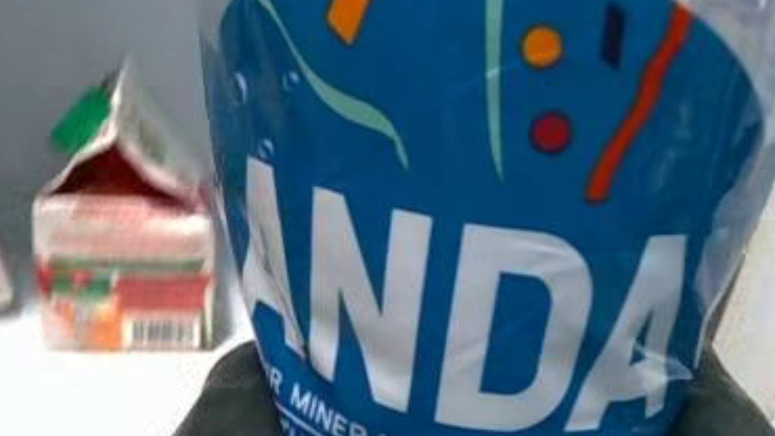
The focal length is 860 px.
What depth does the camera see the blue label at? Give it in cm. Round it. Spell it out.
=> six centimetres
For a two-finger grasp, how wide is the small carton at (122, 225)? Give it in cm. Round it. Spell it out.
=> six centimetres
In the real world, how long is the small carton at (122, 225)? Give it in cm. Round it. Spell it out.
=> eleven centimetres
